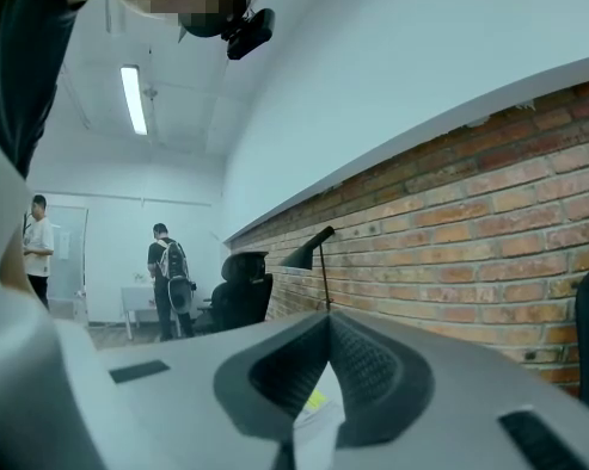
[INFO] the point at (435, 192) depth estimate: 43.6 cm
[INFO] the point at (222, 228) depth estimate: 314.9 cm
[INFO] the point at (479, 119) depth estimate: 27.8 cm
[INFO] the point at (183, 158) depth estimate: 316.2 cm
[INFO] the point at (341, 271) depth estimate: 81.0 cm
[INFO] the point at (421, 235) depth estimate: 48.4 cm
